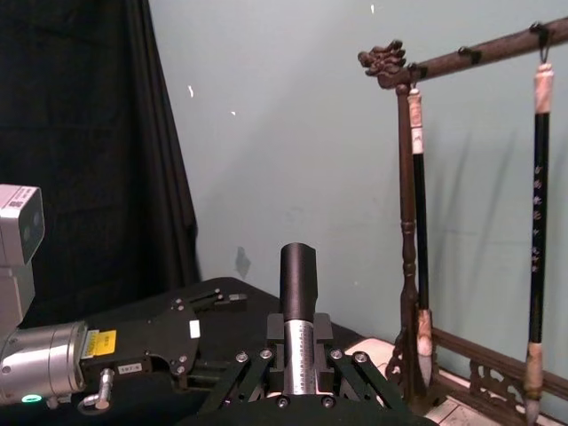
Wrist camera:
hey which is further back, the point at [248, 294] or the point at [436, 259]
The point at [248, 294]

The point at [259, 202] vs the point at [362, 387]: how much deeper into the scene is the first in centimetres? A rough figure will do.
56 centimeters

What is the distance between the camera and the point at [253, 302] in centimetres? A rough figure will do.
68 centimeters

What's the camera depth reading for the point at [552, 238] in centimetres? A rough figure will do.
32 centimeters

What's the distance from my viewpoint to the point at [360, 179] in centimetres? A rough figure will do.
49 centimeters

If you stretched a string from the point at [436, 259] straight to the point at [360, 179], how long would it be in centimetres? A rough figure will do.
15 centimeters

